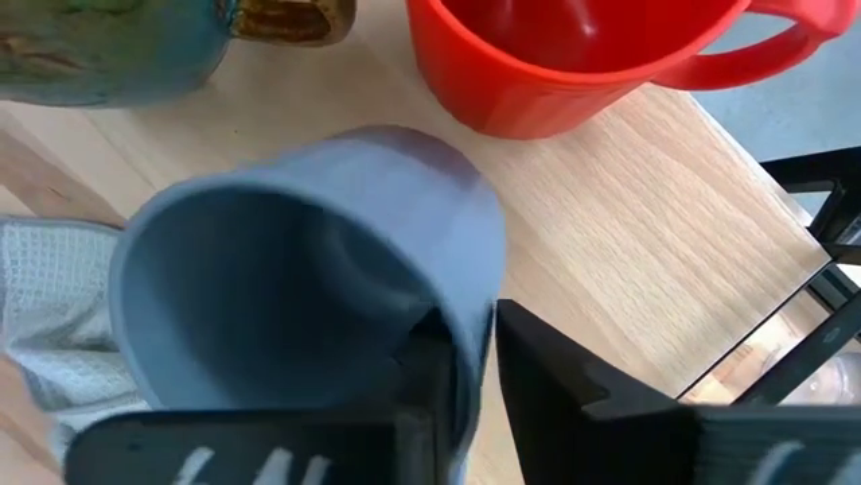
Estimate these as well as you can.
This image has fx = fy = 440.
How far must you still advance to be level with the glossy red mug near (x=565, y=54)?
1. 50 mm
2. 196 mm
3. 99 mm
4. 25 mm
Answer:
3. 99 mm
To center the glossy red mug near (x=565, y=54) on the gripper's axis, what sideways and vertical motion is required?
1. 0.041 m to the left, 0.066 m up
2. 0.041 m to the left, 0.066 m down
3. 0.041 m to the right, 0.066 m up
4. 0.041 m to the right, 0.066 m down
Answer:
3. 0.041 m to the right, 0.066 m up
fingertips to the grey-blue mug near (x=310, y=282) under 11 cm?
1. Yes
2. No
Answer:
1. Yes
